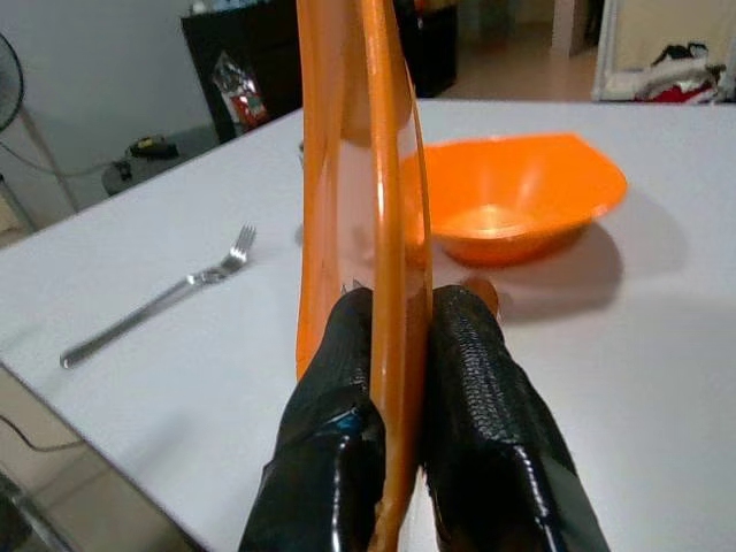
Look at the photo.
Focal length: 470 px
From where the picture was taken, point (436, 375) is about 7cm away.
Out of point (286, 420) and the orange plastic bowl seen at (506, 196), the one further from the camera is the orange plastic bowl seen at (506, 196).
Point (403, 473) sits 6cm from the camera.
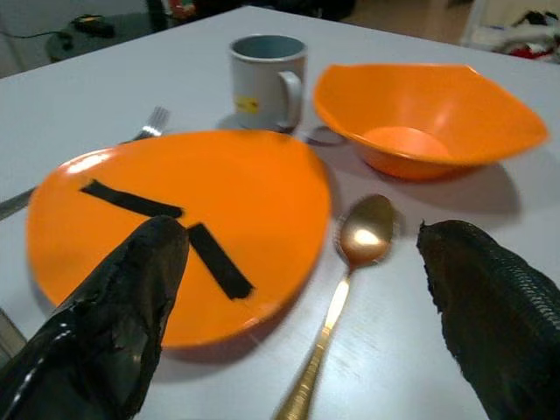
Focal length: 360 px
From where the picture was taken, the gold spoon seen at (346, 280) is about 23cm away.
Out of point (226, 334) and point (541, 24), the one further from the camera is point (541, 24).
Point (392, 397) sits 18cm from the camera.
